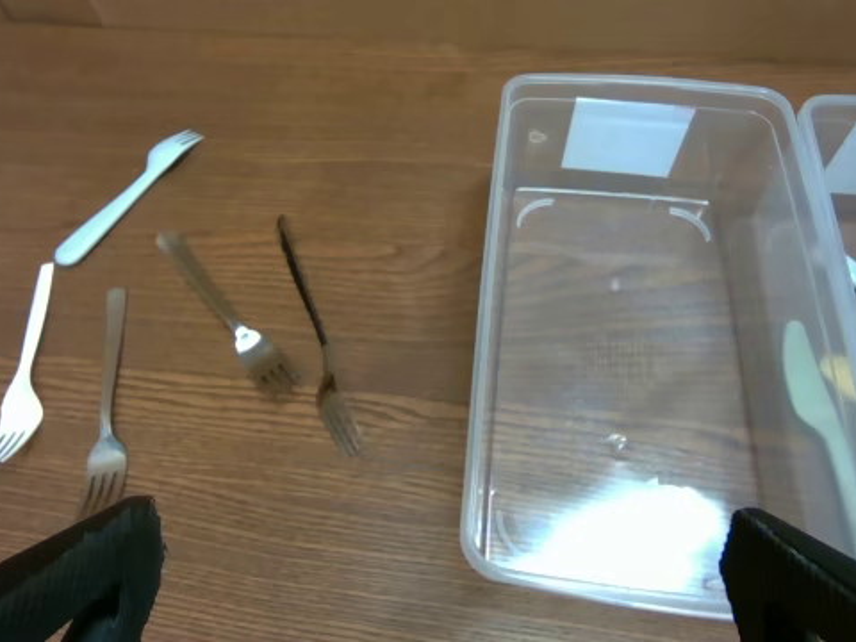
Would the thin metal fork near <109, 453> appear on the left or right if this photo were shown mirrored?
right

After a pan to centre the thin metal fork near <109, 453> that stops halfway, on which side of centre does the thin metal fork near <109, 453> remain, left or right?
left

